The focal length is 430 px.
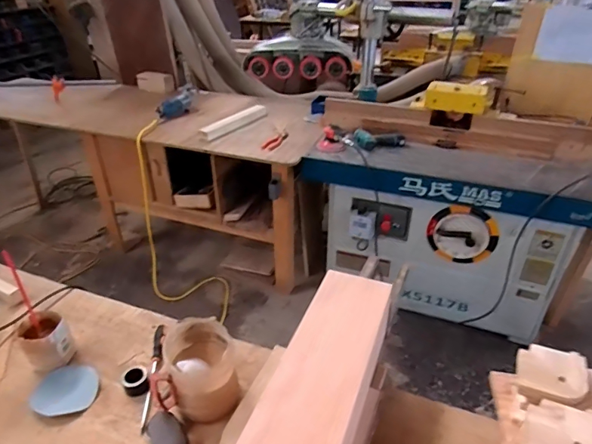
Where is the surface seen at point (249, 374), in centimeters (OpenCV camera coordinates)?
(-9.0, 29.4, 82.1)

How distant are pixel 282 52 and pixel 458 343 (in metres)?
1.58

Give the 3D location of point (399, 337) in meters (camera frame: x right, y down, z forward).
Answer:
(0.446, 0.498, 1.839)

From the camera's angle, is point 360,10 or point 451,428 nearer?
point 451,428

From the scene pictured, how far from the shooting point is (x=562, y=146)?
1.52 meters

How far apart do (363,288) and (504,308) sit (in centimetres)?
113.8

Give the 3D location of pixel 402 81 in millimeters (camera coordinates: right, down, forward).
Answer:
(638, -837, 2540)

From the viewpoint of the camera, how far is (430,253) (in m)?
1.68

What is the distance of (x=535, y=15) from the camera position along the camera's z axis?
1.59 meters

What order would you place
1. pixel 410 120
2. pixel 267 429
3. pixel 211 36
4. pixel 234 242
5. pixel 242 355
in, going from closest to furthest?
pixel 267 429, pixel 242 355, pixel 410 120, pixel 234 242, pixel 211 36

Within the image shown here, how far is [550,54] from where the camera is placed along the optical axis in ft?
5.55

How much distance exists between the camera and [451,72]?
8.013 feet

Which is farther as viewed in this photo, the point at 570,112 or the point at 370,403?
the point at 570,112

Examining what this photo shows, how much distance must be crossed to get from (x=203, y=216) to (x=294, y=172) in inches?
21.26

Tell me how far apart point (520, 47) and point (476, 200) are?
2.281 ft

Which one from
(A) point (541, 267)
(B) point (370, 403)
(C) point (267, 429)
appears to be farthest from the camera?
(A) point (541, 267)

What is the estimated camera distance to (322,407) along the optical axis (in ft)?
1.82

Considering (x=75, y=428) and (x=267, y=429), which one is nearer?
(x=267, y=429)

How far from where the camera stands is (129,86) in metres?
2.35

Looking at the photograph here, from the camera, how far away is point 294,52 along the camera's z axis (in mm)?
2133

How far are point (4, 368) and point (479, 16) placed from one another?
106.55 inches

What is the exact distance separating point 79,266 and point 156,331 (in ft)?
4.90

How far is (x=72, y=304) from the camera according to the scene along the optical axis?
3.157ft
